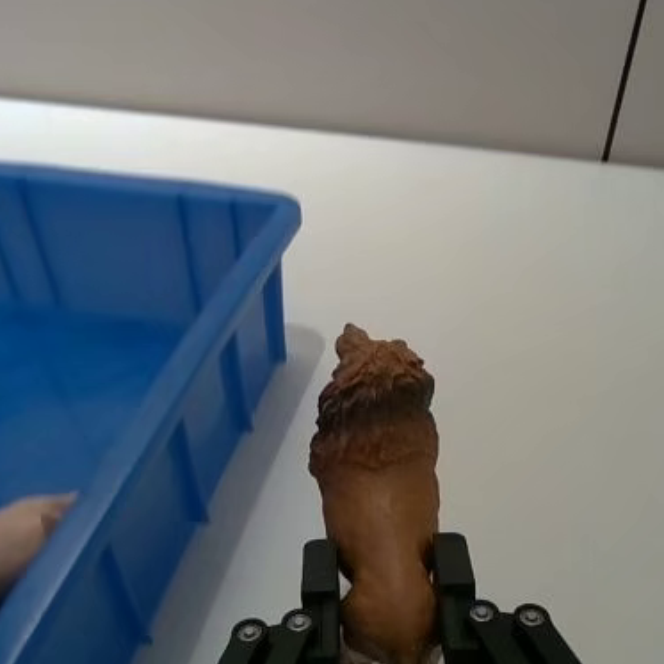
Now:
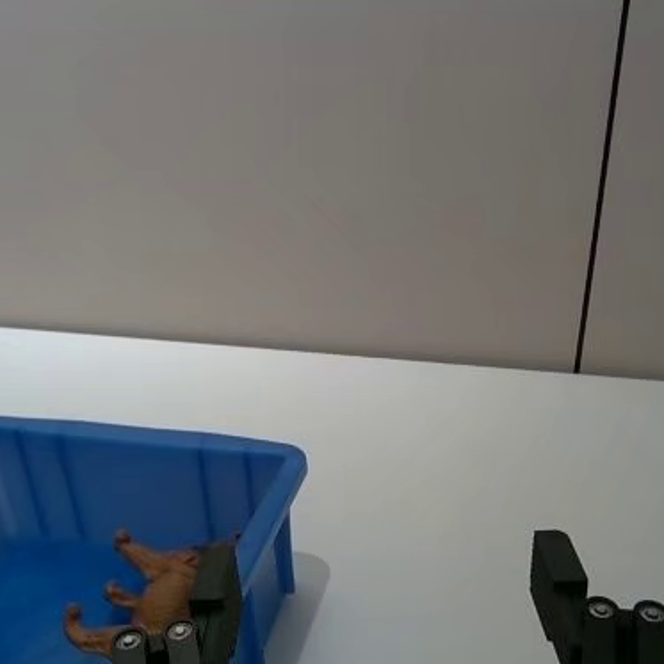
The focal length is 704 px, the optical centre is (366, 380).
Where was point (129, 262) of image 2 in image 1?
[104, 18]
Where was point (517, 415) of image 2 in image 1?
[535, 200]
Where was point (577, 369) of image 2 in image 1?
[606, 157]
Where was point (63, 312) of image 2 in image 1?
[34, 80]
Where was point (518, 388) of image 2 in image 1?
[538, 174]
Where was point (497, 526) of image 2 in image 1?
[508, 307]
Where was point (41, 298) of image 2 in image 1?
[9, 62]
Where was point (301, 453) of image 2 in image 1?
[295, 201]
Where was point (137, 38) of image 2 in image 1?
out of view
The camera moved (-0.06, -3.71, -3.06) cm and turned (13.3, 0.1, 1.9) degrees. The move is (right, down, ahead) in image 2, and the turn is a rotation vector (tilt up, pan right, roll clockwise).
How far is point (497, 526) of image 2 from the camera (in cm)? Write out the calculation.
In image 1: (508, 307)
Lens distortion: small
Without the rotation = (508, 307) rotated by (-13.3, -0.1, -1.9) degrees = (507, 466)
Disparity in y = 466 - 526 = -60 px
Pixels from centre = 466 - 380 = 86 px
Depth = (focal length * move down - pixels from centre * move ahead) / disparity = (704 * (-3.71) - 86 * (-3.06)) / (-60) = (-2611.84 - (-263.16)) / (-60) = -2348.68 / (-60) = 39.1 cm
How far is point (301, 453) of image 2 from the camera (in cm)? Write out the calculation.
In image 1: (295, 201)
Lens distortion: small
Without the rotation = (295, 201) rotated by (-13.3, -0.1, -1.9) degrees = (293, 370)
Disparity in y = 370 - 453 = -83 px
Pixels from centre = 370 - 380 = -10 px
Depth = (focal length * move down - pixels from centre * move ahead) / disparity = (704 * (-3.71) - (-10) * (-3.06)) / (-83) = (-2611.84 - 30.6) / (-83) = -2642.44 / (-83) = 31.8 cm
